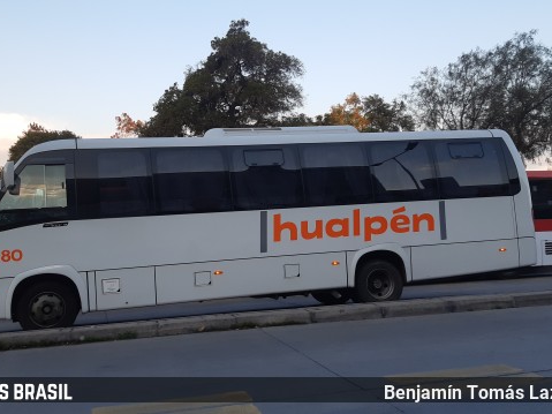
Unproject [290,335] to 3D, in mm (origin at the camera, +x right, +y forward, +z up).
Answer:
(218, 9676, -1864)

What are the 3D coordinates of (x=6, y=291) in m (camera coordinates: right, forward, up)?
(-4.24, 10.38, -1.32)

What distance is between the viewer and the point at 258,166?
470 inches

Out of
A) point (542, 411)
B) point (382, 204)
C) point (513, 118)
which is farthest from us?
point (513, 118)

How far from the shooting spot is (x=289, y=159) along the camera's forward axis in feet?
39.7

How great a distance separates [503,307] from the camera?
11277 millimetres

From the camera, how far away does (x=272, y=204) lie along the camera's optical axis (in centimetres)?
1185

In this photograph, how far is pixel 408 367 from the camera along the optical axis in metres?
7.26

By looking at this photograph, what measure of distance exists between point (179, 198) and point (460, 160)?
558cm

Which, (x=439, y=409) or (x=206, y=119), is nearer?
(x=439, y=409)

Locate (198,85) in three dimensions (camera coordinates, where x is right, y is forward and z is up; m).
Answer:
(-4.80, 41.15, 7.52)

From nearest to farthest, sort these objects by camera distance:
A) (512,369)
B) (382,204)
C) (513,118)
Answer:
(512,369), (382,204), (513,118)

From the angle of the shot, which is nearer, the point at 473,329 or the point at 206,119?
the point at 473,329

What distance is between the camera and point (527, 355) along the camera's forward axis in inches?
298

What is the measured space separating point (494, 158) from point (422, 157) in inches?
62.3

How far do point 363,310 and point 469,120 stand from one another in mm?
33395

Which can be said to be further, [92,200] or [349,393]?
[92,200]

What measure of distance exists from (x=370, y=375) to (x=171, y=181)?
18.7 feet

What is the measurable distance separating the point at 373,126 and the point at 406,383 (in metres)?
44.8

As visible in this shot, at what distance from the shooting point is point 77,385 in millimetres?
7048

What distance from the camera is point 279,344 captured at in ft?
29.4

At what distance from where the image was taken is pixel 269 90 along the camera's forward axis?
137 feet

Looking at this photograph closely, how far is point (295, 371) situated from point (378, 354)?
49.6 inches
